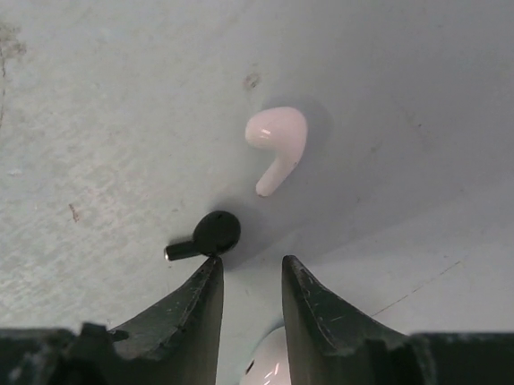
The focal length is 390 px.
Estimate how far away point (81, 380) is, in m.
0.037
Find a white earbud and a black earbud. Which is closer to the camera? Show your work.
White earbud: pixel (276, 127), depth ≈ 11.4 cm
Black earbud: pixel (216, 236), depth ≈ 13.9 cm
Compare the depths: 11.4 < 13.9
Answer: white earbud
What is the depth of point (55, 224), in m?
0.140
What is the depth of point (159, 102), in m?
0.119
